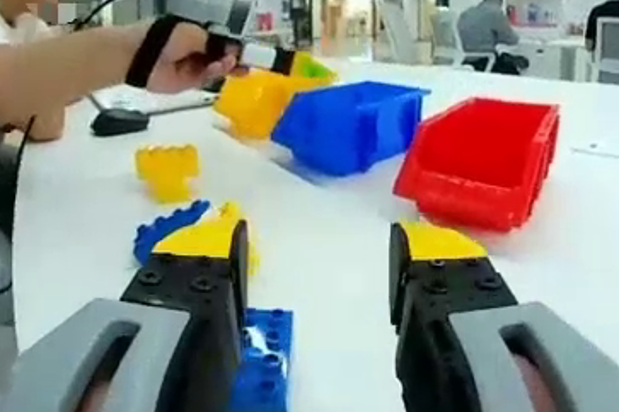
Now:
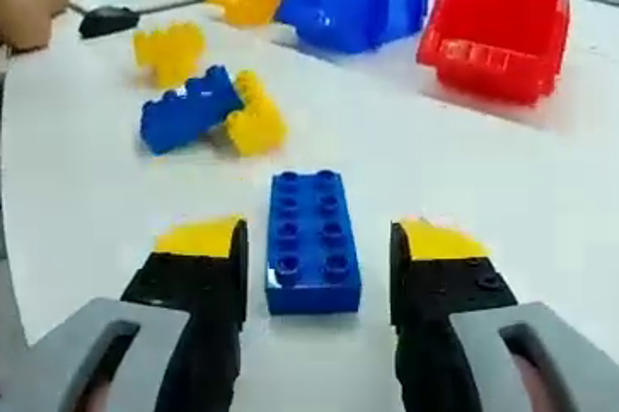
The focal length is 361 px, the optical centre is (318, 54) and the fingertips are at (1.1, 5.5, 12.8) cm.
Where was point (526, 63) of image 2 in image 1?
[500, 196]
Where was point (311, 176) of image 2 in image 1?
[267, 312]
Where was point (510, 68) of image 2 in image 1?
[485, 202]
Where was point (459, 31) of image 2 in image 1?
[438, 164]
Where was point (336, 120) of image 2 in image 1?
[315, 253]
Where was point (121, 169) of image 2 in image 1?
[116, 277]
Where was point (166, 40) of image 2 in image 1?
[164, 159]
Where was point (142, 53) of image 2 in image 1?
[142, 168]
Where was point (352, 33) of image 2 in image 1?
[342, 156]
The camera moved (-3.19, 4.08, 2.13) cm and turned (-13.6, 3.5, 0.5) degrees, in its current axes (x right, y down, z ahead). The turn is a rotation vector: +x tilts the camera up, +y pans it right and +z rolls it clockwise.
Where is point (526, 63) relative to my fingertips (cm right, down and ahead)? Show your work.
Same point in image 1: (500, 196)
Lens distortion: large, but it mostly cancels out here
Corrected for the turn = (500, 196) rotated by (13.6, -3.5, -0.5) degrees = (464, 100)
Parallax in x = 464 - 526 = -62 px
Pixels from centre = 464 - 318 = 146 px
Depth = (focal length * move right - pixels from centre * move ahead) / parallax = (361 * (-3.19) - 146 * 2.13) / (-62) = (-1151.59 - 310.98) / (-62) = -1462.57 / (-62) = 23.6 cm
Right of the camera ≈ 15.5 cm
Down from the camera ≈ 0.7 cm
From the fingertips = (right, down, depth) - fingertips = (15.5, 0.7, 23.6) - (1.1, 5.5, 12.8) = (14.4, -4.8, 10.8) cm
Between the fingers? no
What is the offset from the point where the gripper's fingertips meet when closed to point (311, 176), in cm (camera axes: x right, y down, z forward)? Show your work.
Same point in image 1: (267, 312)
Lens distortion: too large to triangulate
Estimated depth ≈ 15.4 cm
Right of the camera ≈ -0.3 cm
Down from the camera ≈ 5.4 cm
From the fingertips = (right, down, depth) - fingertips = (-0.3, 5.4, 15.4) - (1.1, 5.5, 12.8) = (-1.4, -0.1, 2.6) cm
Between the fingers? no
